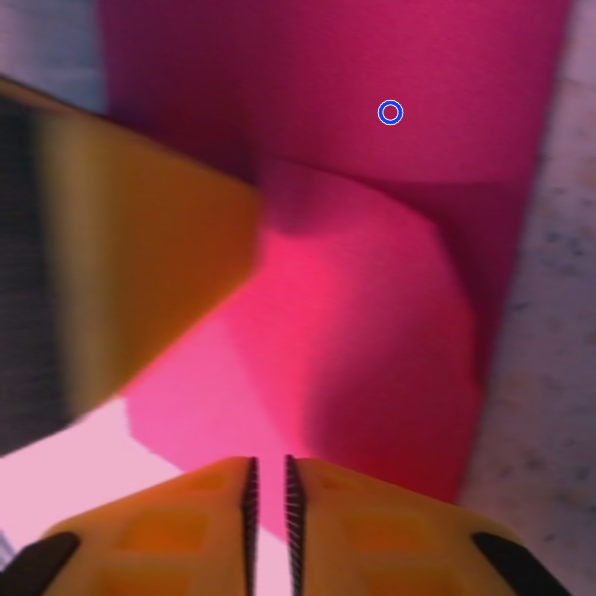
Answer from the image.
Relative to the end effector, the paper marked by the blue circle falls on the right.
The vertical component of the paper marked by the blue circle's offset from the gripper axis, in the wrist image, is six centimetres up.
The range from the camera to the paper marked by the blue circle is seven centimetres.
